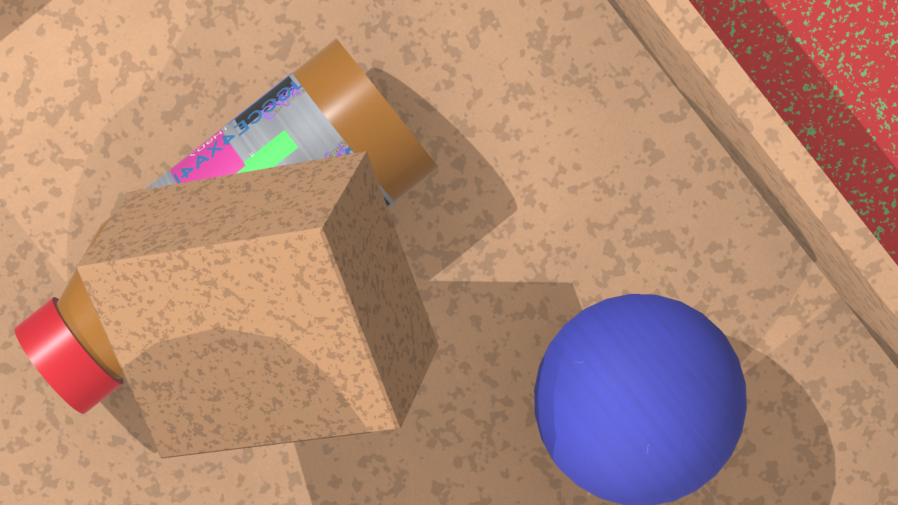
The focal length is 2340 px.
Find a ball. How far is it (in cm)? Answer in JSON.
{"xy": [640, 400], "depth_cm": 59.9}
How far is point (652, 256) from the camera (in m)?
0.654
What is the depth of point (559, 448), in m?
0.614
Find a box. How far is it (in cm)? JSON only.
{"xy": [262, 307], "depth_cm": 56.0}
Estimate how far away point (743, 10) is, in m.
0.656
